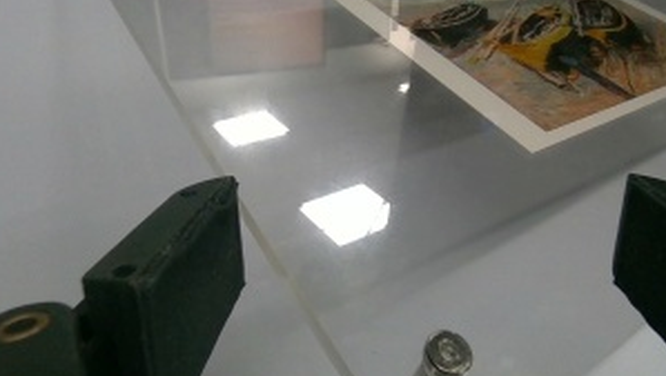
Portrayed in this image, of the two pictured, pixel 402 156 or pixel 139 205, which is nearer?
pixel 139 205

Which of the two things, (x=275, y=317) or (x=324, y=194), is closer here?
(x=275, y=317)

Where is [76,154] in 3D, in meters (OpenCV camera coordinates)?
(-0.078, -0.010, 0.156)

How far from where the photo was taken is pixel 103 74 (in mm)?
175

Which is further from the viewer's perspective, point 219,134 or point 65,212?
point 219,134

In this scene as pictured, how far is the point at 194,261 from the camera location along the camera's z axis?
0.07 metres

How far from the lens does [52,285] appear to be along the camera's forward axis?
133 millimetres

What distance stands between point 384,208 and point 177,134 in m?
0.08

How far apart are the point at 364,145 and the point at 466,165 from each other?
0.04 metres

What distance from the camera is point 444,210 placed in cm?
18.0

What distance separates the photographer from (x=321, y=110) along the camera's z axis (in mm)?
192

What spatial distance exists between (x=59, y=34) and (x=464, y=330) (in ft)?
0.57

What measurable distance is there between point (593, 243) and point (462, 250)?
6.3 cm

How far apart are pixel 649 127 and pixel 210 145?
9.06 inches

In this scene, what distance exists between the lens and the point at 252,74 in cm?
18.8

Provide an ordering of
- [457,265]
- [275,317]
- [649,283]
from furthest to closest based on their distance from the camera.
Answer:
1. [457,265]
2. [275,317]
3. [649,283]

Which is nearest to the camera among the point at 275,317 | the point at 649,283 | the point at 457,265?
the point at 649,283

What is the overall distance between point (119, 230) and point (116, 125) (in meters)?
0.04

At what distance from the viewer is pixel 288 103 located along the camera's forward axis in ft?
0.62

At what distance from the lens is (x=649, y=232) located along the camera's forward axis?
8.0 cm

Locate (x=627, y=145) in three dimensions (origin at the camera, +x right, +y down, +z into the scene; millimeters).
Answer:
(151, -22, 235)

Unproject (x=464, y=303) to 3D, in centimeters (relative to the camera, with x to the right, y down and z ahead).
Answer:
(4.4, 3.9, 16.0)

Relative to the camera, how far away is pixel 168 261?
0.07m
